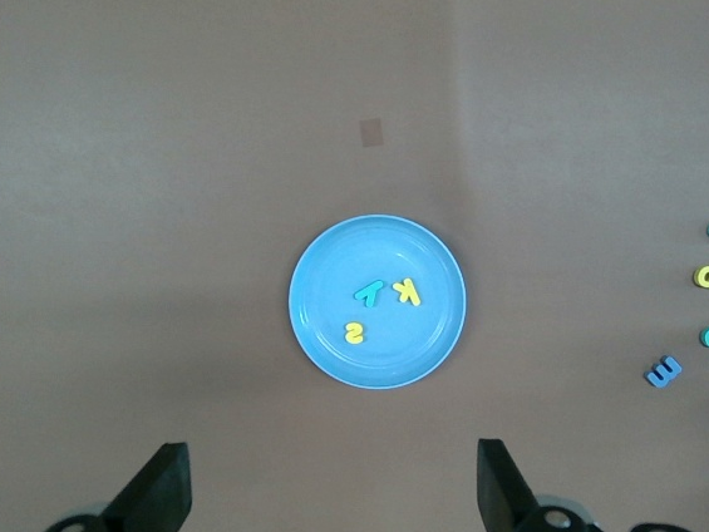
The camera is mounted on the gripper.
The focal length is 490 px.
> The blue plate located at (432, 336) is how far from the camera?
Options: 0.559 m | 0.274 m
0.559 m
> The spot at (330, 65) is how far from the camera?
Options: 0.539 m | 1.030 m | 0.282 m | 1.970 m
0.539 m
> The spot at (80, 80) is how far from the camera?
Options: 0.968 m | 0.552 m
0.552 m
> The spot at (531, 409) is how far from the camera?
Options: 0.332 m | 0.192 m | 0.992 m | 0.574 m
0.574 m
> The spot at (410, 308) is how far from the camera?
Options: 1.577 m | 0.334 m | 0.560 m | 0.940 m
0.560 m
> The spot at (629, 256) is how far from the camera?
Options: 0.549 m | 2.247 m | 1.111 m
0.549 m
